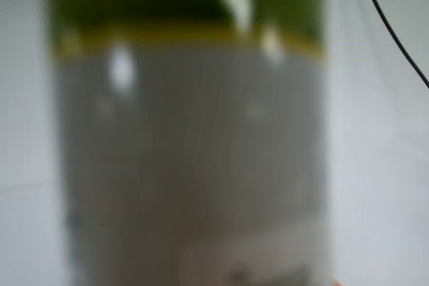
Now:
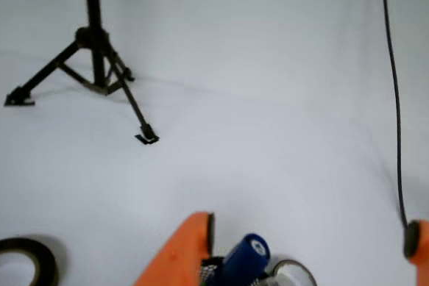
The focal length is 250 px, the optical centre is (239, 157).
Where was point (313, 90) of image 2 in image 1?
[340, 119]
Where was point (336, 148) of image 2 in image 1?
[390, 168]
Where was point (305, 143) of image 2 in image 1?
[353, 174]
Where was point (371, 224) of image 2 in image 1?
out of view
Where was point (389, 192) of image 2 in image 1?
out of view
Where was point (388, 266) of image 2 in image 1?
out of view
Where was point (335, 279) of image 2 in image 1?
out of view
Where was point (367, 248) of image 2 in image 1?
out of view
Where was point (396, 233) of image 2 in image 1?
out of view
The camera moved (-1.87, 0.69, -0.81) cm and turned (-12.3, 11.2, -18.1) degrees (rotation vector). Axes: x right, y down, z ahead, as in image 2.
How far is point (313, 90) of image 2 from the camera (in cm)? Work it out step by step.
Match in image 1: (340, 119)
Lens distortion: small
With the camera's turn undone = (340, 119) rotated by (12.3, -11.2, 18.1) degrees = (305, 92)
Parallax in x = 305 − 313 = -8 px, too small to triangulate
Estimated depth ≈ 51.8 cm
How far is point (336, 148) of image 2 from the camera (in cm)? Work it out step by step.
Match in image 1: (390, 168)
Lens distortion: small
With the camera's turn undone = (390, 168) rotated by (12.3, -11.2, 18.1) degrees = (328, 151)
Parallax in x = 328 − 336 = -8 px, too small to triangulate
Estimated depth ≈ 47.0 cm
